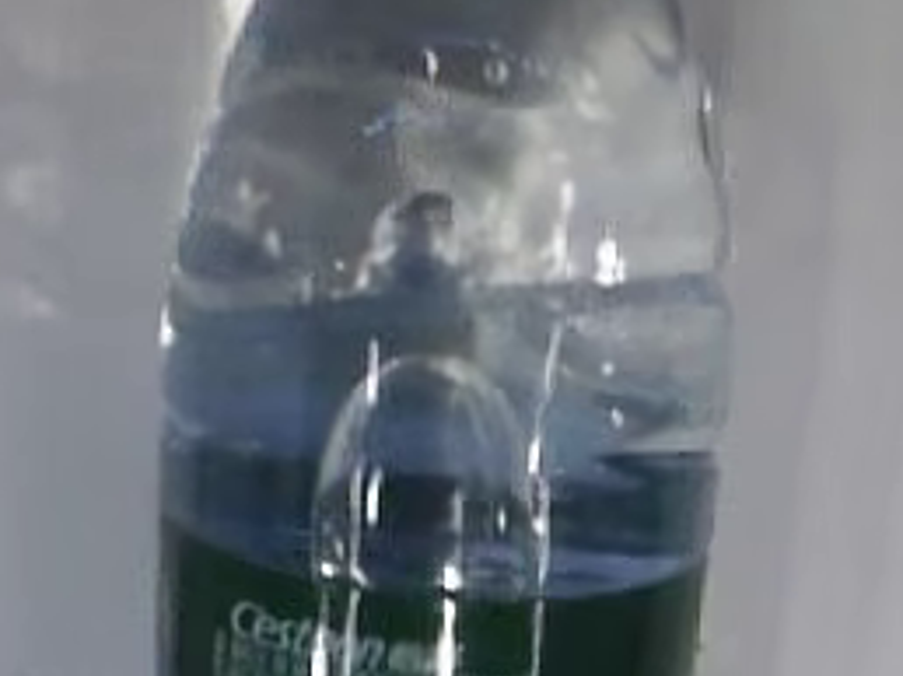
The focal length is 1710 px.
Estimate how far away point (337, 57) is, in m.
0.160
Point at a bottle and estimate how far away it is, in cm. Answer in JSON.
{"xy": [449, 309], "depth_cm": 16.0}
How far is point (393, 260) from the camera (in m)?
0.159
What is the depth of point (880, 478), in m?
0.218
